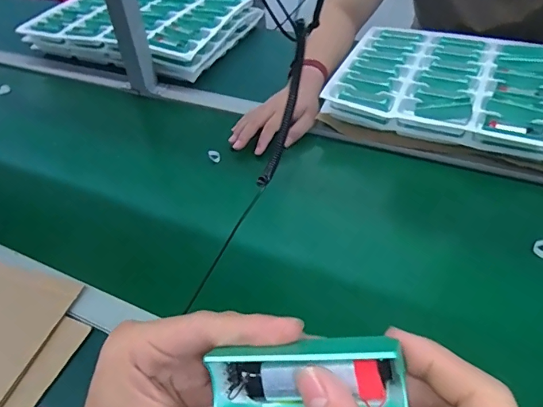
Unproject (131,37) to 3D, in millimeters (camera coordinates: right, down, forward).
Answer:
(-250, -297, 789)

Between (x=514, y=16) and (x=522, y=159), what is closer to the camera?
(x=522, y=159)

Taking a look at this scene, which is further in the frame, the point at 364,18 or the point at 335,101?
the point at 364,18

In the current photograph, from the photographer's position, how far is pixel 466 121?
0.661 m

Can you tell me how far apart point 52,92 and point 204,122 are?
0.462m

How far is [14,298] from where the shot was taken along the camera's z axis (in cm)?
64.0

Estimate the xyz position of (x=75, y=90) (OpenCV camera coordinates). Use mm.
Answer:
(-475, -274, 1067)

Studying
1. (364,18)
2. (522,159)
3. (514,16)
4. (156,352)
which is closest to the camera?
(156,352)

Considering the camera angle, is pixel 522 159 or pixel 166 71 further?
pixel 166 71

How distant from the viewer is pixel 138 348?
0.653 feet

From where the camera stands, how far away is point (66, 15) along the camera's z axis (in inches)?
39.28

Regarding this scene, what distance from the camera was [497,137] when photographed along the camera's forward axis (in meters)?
0.649

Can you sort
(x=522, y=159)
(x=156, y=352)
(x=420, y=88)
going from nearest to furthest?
(x=156, y=352), (x=522, y=159), (x=420, y=88)

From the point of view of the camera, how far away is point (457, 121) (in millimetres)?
665

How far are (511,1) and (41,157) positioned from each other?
112.2cm

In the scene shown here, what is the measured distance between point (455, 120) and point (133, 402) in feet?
2.004

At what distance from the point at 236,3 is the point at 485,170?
0.603 meters

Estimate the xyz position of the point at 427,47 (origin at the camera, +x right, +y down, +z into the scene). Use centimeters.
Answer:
(27.9, -28.1, 81.6)

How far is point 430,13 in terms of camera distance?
90.4cm

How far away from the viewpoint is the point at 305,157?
0.820 m

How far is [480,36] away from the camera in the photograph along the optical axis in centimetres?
84.2

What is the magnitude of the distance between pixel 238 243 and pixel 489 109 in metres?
0.488

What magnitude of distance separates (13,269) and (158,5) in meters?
0.664
